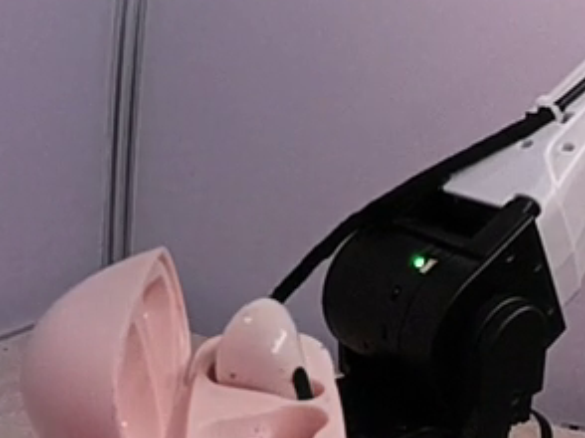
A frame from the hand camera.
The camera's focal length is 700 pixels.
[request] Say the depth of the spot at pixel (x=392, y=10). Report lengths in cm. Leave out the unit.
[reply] 79
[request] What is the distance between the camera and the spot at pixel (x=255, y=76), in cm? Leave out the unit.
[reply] 88
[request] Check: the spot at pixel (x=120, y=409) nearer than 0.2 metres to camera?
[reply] yes
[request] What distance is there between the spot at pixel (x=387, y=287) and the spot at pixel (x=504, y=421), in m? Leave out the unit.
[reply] 0.07
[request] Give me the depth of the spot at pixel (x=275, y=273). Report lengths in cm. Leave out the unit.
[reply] 91
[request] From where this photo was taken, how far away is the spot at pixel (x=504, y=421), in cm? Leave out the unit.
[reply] 25
